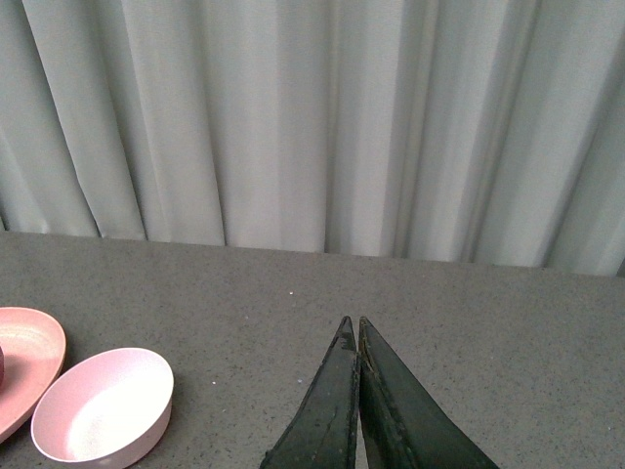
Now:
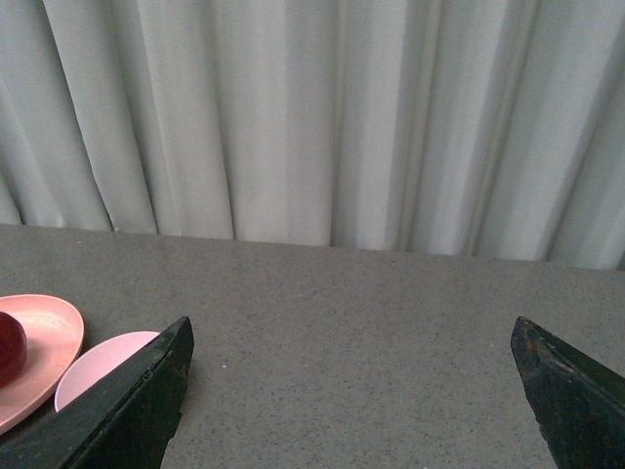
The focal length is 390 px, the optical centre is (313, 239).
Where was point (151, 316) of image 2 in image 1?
[138, 328]
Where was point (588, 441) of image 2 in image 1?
on the gripper
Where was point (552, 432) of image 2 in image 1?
on the gripper
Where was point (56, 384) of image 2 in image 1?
[34, 405]
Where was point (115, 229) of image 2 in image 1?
[102, 235]
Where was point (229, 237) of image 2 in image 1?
[221, 243]
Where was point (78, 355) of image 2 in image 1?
[60, 372]
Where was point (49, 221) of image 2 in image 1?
[33, 227]
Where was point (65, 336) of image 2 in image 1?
[46, 352]
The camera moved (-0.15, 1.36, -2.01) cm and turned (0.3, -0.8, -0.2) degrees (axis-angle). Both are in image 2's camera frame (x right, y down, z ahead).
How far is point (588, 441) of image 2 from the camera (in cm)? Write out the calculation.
In image 1: it moves with the camera, so can't triangulate
Depth by eye ~ 7.5 cm
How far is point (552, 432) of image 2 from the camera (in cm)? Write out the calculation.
In image 1: it moves with the camera, so can't triangulate
Depth by eye ~ 8.5 cm
